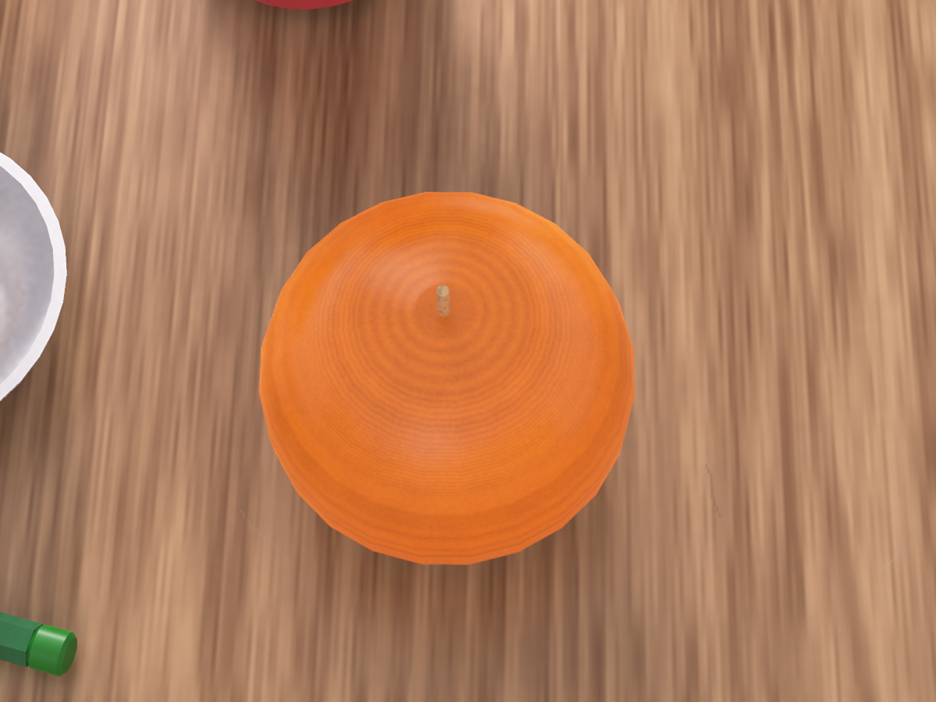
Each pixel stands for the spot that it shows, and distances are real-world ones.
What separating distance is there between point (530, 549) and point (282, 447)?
0.243 ft

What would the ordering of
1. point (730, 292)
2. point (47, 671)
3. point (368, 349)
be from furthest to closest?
point (730, 292)
point (47, 671)
point (368, 349)

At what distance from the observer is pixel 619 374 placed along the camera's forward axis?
37.3 centimetres

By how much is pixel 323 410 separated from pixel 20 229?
0.12m

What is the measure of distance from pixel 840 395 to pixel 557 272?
10.1cm

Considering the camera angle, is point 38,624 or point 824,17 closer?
point 38,624

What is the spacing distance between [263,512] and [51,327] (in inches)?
2.66

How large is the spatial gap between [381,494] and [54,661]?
0.10m

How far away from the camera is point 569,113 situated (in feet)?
1.51

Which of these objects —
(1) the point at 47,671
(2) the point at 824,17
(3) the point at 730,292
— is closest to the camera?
(1) the point at 47,671

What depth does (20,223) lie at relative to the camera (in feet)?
1.44

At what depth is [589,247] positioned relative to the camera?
17.59 inches

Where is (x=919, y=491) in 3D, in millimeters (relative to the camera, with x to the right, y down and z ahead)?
(109, 34, 422)

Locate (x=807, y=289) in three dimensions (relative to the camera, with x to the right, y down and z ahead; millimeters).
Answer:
(86, -16, 442)

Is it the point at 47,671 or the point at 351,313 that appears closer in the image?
the point at 351,313

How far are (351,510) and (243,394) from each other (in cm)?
7.5

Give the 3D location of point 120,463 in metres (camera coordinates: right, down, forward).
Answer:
(-0.085, 0.028, 0.426)

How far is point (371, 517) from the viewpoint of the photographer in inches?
14.40

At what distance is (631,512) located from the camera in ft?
1.38

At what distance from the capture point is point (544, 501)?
0.37 metres

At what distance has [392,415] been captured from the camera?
0.35m

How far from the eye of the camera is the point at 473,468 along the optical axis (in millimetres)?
355

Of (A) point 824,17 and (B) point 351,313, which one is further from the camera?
(A) point 824,17
